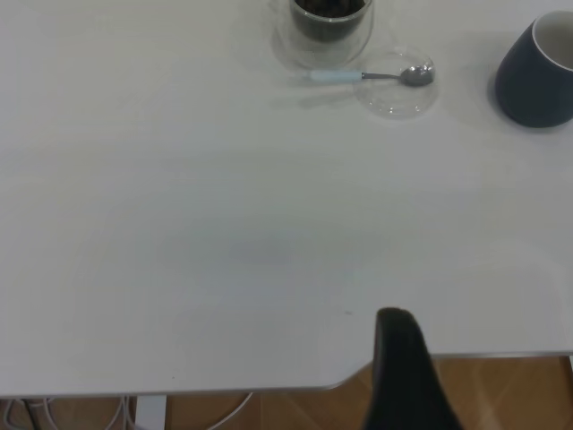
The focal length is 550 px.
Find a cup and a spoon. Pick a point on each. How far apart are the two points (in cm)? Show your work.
Cup: pixel (534, 80), depth ≈ 52.0 cm
Spoon: pixel (418, 75), depth ≈ 58.8 cm
Offset in the image plane ≈ 9.5 cm
Depth offset = 58.8 − 52.0 = 6.8 cm
Straight-line distance = √(offset in the image plane² + depth offset²) = √(9.5² + 6.8²) = 11.7 cm
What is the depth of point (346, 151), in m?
0.548
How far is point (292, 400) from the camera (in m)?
1.206
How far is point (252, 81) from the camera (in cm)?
57.8
